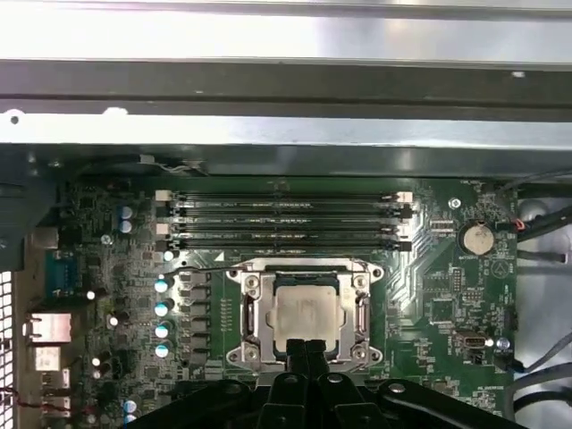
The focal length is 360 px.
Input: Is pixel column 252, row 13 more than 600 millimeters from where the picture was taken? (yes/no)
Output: No
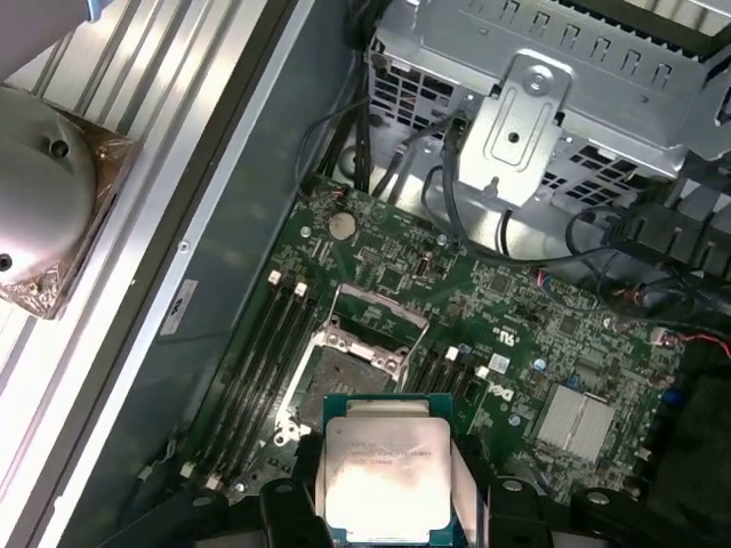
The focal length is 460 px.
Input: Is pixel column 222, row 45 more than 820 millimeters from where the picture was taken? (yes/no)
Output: No
